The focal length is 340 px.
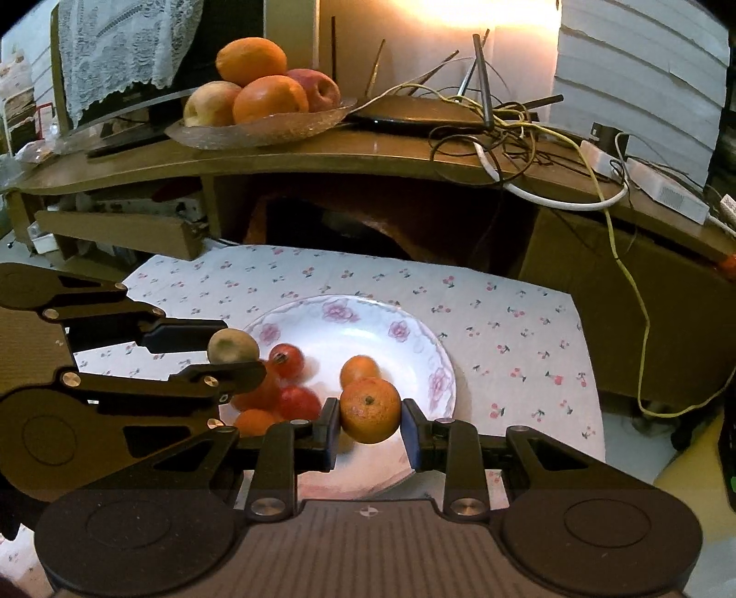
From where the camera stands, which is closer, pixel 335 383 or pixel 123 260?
pixel 335 383

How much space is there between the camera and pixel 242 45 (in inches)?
11.27

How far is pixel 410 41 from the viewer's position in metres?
0.49

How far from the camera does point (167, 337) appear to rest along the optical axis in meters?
0.15

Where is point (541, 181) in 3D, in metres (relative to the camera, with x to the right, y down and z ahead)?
(0.168, -0.140, 0.285)

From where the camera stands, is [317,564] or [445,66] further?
[445,66]

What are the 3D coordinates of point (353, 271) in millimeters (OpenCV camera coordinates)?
(-19, -58, 376)

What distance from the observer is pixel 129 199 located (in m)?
0.44

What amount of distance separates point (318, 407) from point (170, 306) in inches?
9.28

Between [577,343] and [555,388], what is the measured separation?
6.9cm

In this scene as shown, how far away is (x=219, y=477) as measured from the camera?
0.06 m

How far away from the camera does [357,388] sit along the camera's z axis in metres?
0.14

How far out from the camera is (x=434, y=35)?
47.0 centimetres

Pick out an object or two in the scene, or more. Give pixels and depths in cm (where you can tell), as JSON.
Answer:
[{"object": "glass dish", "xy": [258, 131]}, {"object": "dark router", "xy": [414, 117], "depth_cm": 37.7}, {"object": "white adapter box", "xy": [667, 193]}, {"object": "mandarin", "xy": [370, 410], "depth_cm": 13.5}, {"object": "curved wooden shelf", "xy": [322, 159], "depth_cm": 31.7}]

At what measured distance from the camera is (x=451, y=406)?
8.37 inches

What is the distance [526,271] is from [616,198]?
0.14m

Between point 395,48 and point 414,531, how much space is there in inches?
29.03

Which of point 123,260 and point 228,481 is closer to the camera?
point 228,481
